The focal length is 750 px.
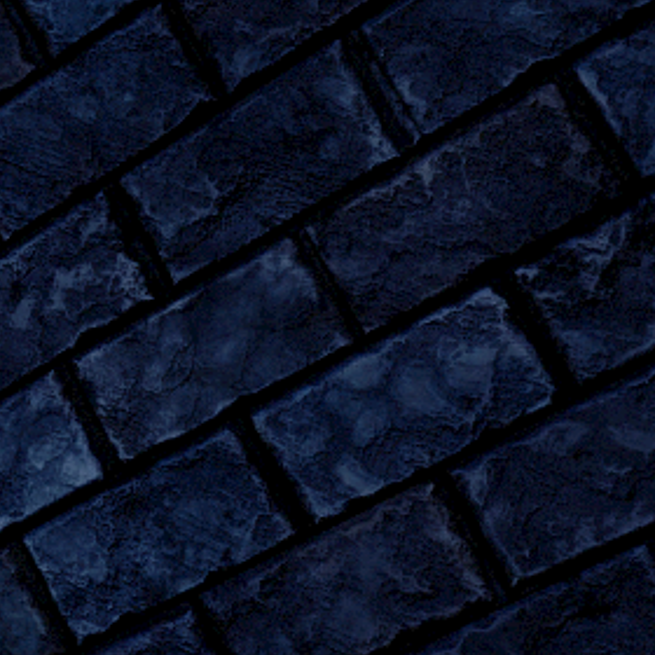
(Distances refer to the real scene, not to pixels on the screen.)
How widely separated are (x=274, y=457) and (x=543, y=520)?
0.35 meters

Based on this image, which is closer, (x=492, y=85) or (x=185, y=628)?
(x=185, y=628)

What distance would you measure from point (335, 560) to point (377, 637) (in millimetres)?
113

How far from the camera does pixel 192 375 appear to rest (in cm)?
101

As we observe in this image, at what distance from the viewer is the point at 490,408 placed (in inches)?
39.8

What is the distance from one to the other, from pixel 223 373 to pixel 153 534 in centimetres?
25

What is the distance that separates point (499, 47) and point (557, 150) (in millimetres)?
152

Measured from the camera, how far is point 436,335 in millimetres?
1020

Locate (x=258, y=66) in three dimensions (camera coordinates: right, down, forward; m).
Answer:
(-0.10, -0.35, 1.05)

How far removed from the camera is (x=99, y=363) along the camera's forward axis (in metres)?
1.01

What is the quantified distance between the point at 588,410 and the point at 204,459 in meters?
0.49

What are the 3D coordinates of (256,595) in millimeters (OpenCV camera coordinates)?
(-98, 365, 984)

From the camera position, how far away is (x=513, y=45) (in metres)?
1.06

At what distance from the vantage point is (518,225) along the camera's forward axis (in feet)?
3.39

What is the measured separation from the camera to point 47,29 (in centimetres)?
106

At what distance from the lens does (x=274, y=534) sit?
39.1 inches

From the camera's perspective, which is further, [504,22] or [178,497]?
[504,22]

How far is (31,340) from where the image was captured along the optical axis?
40.1 inches

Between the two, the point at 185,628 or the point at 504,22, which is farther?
the point at 504,22

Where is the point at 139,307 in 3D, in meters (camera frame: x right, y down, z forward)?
(-0.27, -0.03, 1.02)

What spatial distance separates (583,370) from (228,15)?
2.17ft
